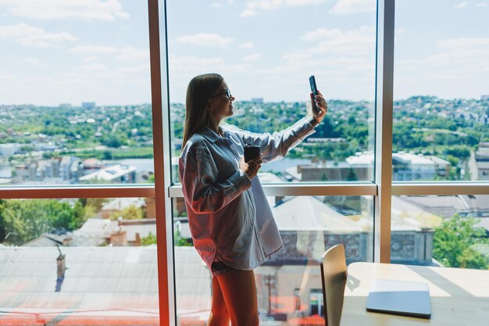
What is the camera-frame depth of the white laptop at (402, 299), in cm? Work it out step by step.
Edges: (368, 293), (430, 301)
Physical span across the line of sight ≈ 23.4 cm
Apparent span = √((430 − 368)² + (301 − 293)²) = 63 px
Focal length ≈ 450 px
Depth = focal length × physical span / apparent span = 450 × 23.4 / 63 = 167.1 cm
